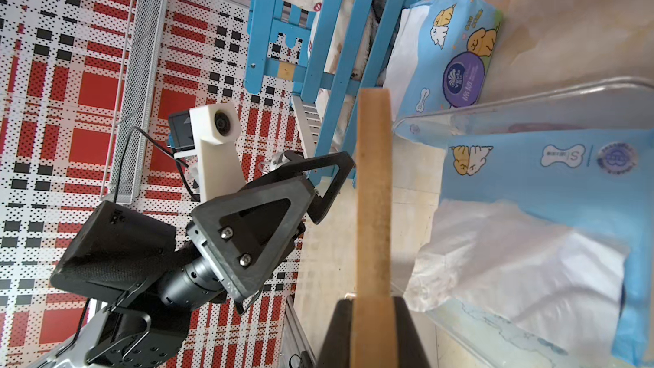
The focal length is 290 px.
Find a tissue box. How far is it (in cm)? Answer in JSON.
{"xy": [450, 26], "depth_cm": 27.3}
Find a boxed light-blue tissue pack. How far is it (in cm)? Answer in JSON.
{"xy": [603, 182], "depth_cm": 14.2}
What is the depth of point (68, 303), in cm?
61.8
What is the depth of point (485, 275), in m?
0.149
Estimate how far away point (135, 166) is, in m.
0.641
